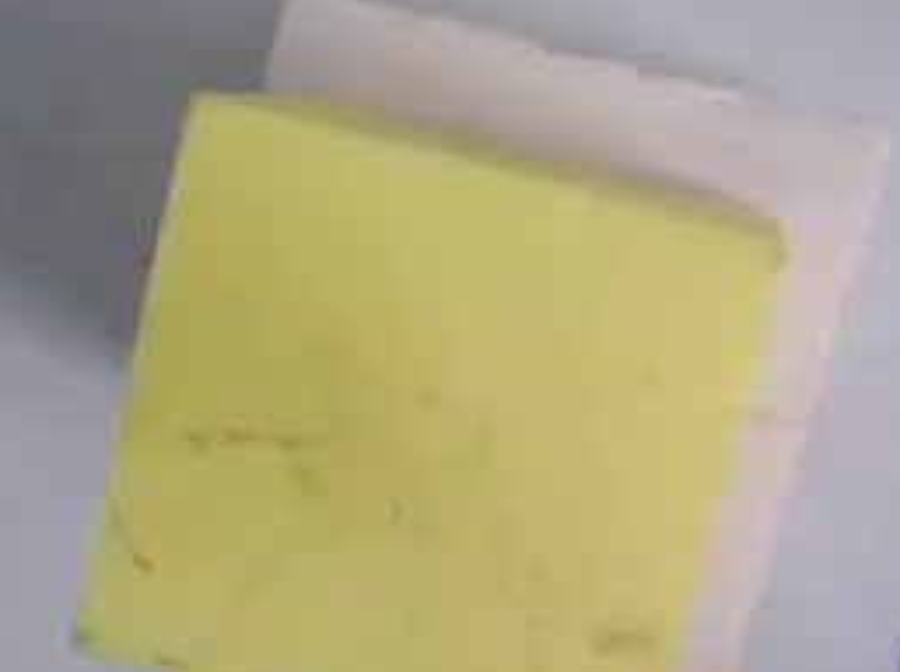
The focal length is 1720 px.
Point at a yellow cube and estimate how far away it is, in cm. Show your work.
Pixel: (442, 390)
Edge pixels: (136, 374), (710, 518)
Span in the image = √((710 − 136)² + (518 − 374)²) = 592 px
Actual span ≈ 5.9 cm
Distance from the camera = focal length × actual span / span in the image = 1720 × 5.9 / 592 = 17.1 cm
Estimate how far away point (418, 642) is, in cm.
17.2
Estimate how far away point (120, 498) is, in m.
0.179
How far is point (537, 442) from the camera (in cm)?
16.8
